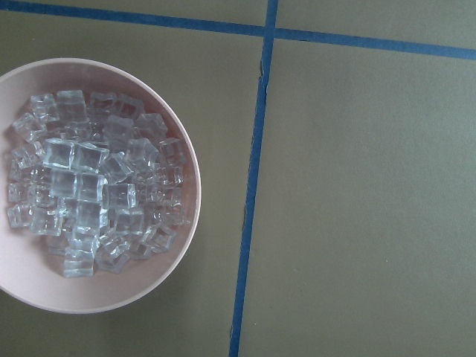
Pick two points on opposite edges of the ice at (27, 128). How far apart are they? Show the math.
Physical span ≈ 2.2 cm
Edges: (20, 136), (37, 119)
Span in the image = √((37 − 20)² + (136 − 119)²) = 24 px
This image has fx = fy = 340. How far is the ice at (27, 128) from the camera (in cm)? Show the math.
Distance from the camera = focal length × physical span / span in the image = 340 × 2.2 / 24 = 31.2 cm
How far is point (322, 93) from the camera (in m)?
0.356
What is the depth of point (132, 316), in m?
0.381
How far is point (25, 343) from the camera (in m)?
0.384
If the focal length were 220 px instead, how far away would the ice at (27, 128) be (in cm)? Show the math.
Distance from the camera = focal length × physical span / span in the image = 220 × 2.2 / 24 = 20.2 cm
